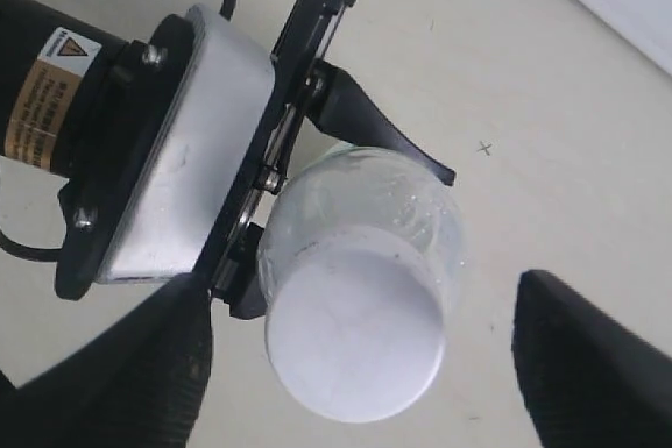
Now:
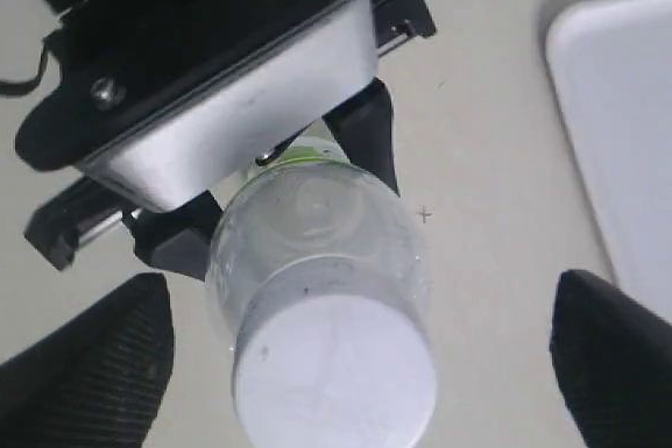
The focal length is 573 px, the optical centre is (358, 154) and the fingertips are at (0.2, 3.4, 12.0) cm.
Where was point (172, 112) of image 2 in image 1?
[132, 205]
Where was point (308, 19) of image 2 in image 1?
[183, 75]
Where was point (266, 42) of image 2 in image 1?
[164, 115]
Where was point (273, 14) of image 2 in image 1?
[158, 88]
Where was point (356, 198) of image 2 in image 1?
[354, 175]
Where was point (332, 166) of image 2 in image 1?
[332, 159]
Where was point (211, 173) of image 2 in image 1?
[196, 231]
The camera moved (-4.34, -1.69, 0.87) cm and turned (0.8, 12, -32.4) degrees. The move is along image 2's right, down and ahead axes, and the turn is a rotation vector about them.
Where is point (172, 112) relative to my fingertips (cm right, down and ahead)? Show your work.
Same point in image 1: (132, 205)
Lens distortion: small
Corrected for the turn = (132, 205) rotated by (-0.8, -12, 32.4) degrees = (-8, 39)
Parallax in x = -8 - 172 = -180 px
Pixels from centre = -8 - 358 = -366 px
Depth = (focal length * move right - pixels from centre * move ahead) / parallax = (573 * (-4.34) - (-366) * 0.87) / (-180) = (-2486.82 - (-318.42)) / (-180) = -2168.4 / (-180) = 12.0 cm
Right of the camera = (x - centre x) * depth / focal length = (172 - 358) * 12.0 / 573 = -3.9 cm
Down from the camera = (y - centre y) * depth / focal length = (112 - 154) * 12.0 / 573 = -0.9 cm
Offset = (right, down, depth) - fingertips = (-3.9, -0.9, 12.0) - (0.2, 3.4, 12.0) = (-4.1, -4.3, 0.0) cm
Would the fingertips close on that exact spot? no
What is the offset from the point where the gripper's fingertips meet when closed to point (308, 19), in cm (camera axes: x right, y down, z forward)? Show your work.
Same point in image 1: (183, 75)
Lens distortion: small
Corrected for the turn = (183, 75) rotated by (-0.8, -12, 32.4) degrees = (124, -46)
Parallax in x = 124 - 308 = -184 px
Pixels from centre = 124 - 358 = -234 px
Depth = (focal length * move right - pixels from centre * move ahead) / parallax = (573 * (-4.34) - (-234) * 0.87) / (-184) = (-2486.82 - (-203.58)) / (-184) = -2283.24 / (-184) = 12.4 cm
Right of the camera = (x - centre x) * depth / focal length = (308 - 358) * 12.4 / 573 = -1.1 cm
Down from the camera = (y - centre y) * depth / focal length = (19 - 154) * 12.4 / 573 = -2.9 cm
Offset = (right, down, depth) - fingertips = (-1.1, -2.9, 12.4) - (0.2, 3.4, 12.0) = (-1.3, -6.3, 0.4) cm
Would the fingertips close on that exact spot? no
